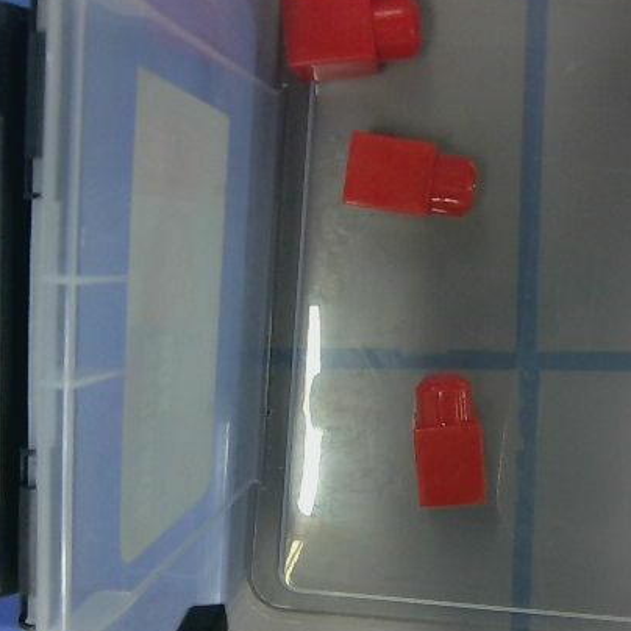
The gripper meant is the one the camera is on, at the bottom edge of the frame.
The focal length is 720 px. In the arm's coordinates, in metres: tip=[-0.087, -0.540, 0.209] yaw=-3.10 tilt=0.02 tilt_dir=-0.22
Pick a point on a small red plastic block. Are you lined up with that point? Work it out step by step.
Small red plastic block: at (449, 428)
Spot straight below the gripper: (425, 443)
Offset right in the picture ≈ 0.010 m
Offset up in the picture ≈ 0.008 m
Picture right, in the arm's axes = (cos(yaw), sin(yaw)) = (cos(-3.10), sin(-3.10)) = (-0.999, -0.042)
Picture up, in the arm's axes = (-sin(yaw), cos(yaw)) = (0.042, -0.999)
Move = offset right × picture right + offset up × picture up = 0.010 × (-0.999, -0.042) + 0.008 × (0.042, -0.999) = (-0.010, -0.008) m
Target = tip + move = (-0.087, -0.540) + (-0.010, -0.008) = (-0.097, -0.548) m
Length of the move = √((-0.010)² + (-0.008)²) = 0.013 m
Lined up (within 0.02 m)? 0.013 < 0.02, so yes
